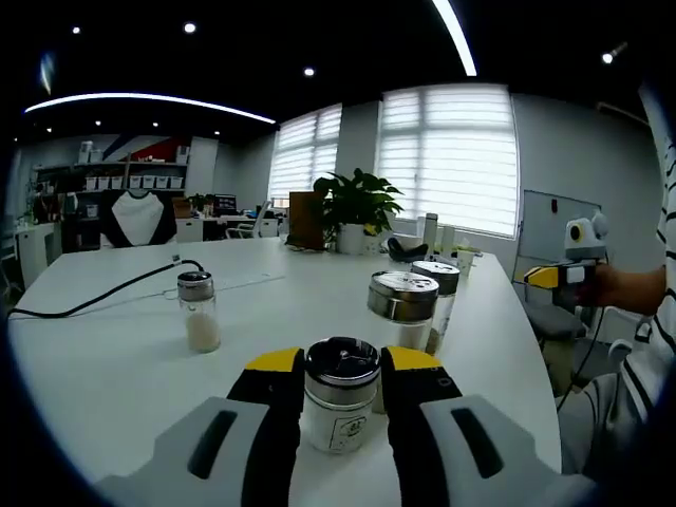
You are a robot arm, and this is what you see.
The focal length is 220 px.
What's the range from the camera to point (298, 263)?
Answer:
about 0.685 meters
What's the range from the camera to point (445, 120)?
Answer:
about 2.028 meters
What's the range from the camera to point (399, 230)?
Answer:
about 2.491 meters
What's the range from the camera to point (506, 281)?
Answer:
about 0.669 meters
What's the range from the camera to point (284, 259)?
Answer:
about 0.730 meters
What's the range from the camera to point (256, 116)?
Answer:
about 3.073 meters
